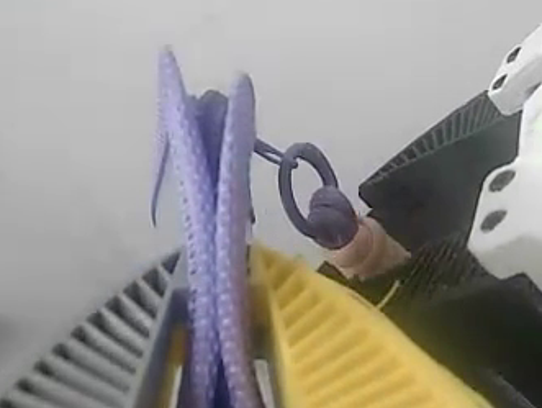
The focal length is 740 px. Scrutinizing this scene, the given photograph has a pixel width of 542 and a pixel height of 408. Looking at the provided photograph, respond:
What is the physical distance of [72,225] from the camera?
4.077ft

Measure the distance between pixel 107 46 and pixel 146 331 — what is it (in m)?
0.98

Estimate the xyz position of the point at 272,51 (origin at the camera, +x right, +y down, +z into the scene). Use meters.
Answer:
(0.002, -0.198, 0.953)

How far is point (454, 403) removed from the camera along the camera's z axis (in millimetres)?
85

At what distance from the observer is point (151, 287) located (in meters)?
0.12

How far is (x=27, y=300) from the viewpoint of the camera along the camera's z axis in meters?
1.36

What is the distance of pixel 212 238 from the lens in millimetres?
121

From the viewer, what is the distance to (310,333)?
0.10 metres

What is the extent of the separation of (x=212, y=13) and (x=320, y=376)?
0.90 m

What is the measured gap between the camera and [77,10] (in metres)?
1.02

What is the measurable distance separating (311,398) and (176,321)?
2.7 centimetres

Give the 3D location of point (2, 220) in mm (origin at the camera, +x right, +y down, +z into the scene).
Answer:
(-448, 26, 1266)

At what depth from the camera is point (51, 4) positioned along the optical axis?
102.6 cm

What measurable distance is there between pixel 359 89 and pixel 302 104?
8.3cm

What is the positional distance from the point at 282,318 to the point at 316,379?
0.01m

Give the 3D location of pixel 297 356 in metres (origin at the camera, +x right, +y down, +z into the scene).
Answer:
(0.003, 0.019, 0.098)

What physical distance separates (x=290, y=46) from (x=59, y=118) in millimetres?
396

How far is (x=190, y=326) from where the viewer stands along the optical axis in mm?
112
